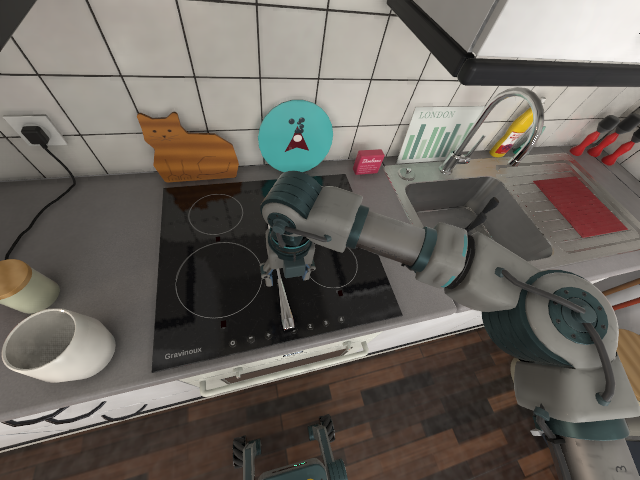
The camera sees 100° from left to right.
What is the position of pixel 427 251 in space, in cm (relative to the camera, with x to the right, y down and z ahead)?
(12.1, 1.3, 30.3)

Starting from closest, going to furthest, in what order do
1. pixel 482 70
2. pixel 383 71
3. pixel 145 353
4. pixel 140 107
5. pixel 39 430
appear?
pixel 482 70 → pixel 145 353 → pixel 140 107 → pixel 383 71 → pixel 39 430

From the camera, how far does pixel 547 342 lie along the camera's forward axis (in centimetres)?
25.7

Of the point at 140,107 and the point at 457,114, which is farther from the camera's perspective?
the point at 457,114

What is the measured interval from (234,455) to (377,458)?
0.66m

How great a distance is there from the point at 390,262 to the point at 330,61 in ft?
1.86

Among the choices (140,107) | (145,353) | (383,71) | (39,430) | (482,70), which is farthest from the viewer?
(39,430)

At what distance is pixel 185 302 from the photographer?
0.64 metres

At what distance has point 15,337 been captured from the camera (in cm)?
45.7

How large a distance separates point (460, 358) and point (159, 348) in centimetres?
160.7

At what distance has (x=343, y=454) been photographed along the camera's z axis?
4.140 feet

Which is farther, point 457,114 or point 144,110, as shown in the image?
point 457,114

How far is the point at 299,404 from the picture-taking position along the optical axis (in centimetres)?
134.5

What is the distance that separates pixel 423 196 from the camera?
1070mm

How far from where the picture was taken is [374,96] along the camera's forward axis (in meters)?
0.82

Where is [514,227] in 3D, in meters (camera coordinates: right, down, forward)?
(0.745, -0.048, 1.030)

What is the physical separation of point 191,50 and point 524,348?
807 mm

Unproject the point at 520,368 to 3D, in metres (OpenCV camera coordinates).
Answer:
(0.228, 0.146, 0.306)

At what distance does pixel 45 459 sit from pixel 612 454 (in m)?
1.80

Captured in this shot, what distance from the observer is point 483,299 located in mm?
286

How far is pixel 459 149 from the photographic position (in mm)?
958

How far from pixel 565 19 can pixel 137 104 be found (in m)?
0.87

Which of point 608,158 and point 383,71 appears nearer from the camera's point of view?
point 383,71
